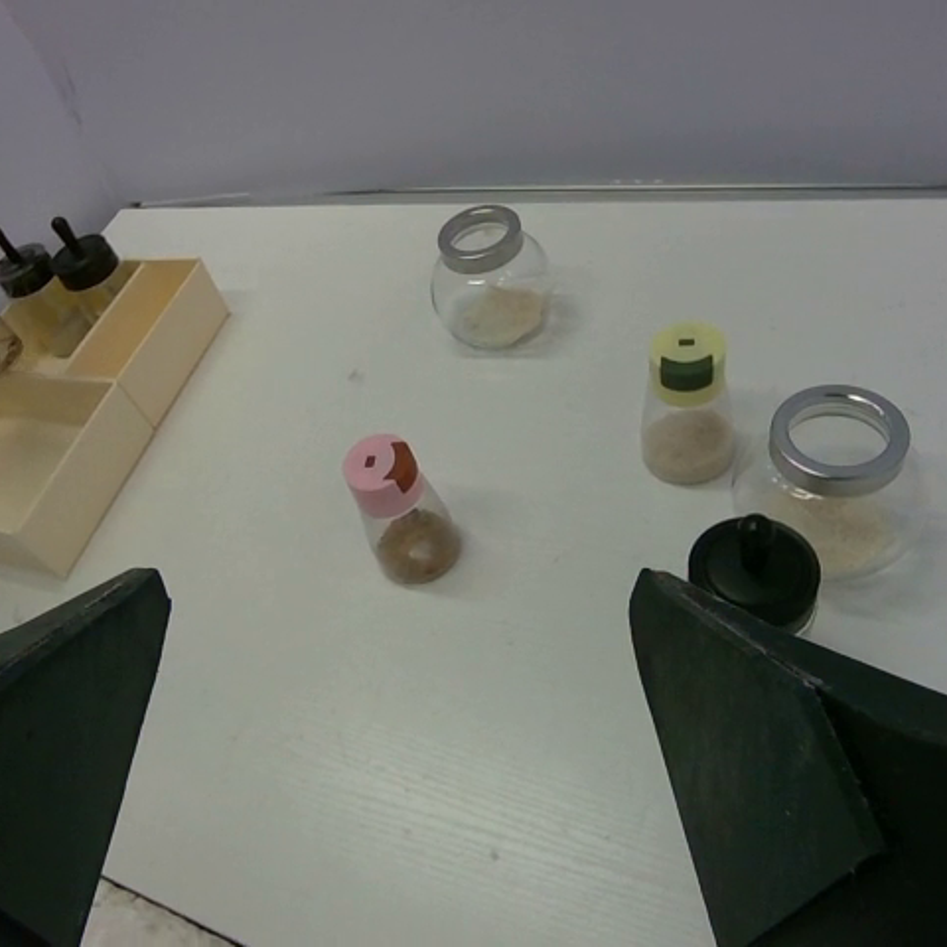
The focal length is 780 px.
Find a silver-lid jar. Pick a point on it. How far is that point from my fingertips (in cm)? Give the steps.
Where the fingertips would meet: at (394, 579), depth ~ 14.9 cm
Silver-lid jar: at (490, 281), depth ~ 62.3 cm
Forward = object depth - fingertip depth = 62.3 - 14.9 = 47.4 cm
Right of the fingertips ~ 7.7 cm
Down from the fingertips ~ -17.3 cm
Straight-line distance = sqrt(forward**2 + right**2 + down**2) = sqrt(47.4**2 + 7.7**2 + (-17.3)**2) = 51.0 cm
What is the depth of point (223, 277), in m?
0.877
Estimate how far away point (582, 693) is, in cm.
47.9
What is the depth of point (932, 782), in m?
0.062
